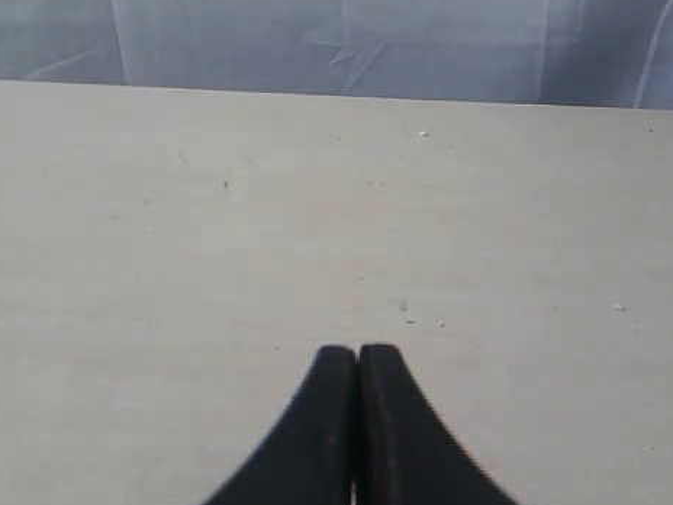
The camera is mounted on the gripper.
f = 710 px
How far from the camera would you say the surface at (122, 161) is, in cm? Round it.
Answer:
55 cm
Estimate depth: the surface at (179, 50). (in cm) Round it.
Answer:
74 cm
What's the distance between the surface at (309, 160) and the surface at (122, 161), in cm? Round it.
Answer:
14 cm
